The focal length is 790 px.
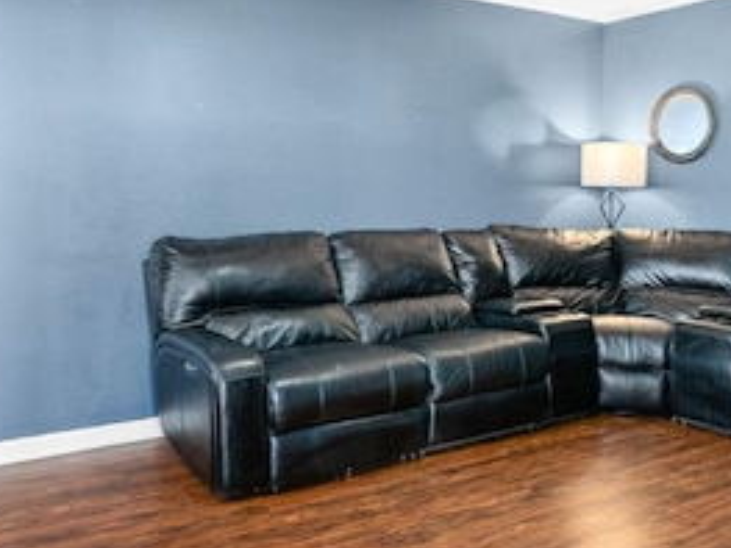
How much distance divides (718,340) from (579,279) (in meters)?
1.17

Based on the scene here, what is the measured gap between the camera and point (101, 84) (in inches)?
150

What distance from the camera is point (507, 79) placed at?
5.35 meters

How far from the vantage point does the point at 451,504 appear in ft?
10.5

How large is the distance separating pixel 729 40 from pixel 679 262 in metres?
1.51

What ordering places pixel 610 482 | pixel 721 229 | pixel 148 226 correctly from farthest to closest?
1. pixel 721 229
2. pixel 148 226
3. pixel 610 482

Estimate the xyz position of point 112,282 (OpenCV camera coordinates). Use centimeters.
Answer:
(-126, 3, 394)

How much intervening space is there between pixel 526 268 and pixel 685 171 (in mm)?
1453

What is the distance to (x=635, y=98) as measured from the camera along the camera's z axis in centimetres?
566

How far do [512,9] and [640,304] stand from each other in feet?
7.09

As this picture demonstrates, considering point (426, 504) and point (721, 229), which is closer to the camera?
point (426, 504)

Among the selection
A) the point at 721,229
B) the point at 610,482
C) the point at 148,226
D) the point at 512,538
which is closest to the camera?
the point at 512,538

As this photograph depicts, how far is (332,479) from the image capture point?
349 cm

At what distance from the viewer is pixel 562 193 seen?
5.72 metres

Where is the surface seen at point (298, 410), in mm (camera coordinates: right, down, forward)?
(-273, 536, 3284)

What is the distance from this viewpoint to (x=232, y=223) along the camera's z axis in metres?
4.29

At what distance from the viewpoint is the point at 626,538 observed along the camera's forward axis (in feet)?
9.47

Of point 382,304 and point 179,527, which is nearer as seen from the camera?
point 179,527

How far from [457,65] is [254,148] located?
1.60 m

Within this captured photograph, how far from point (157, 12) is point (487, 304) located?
2416mm

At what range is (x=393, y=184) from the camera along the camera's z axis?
16.1 ft

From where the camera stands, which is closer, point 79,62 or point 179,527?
point 179,527

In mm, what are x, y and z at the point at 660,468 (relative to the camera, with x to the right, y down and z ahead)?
(1286, 830, 3584)
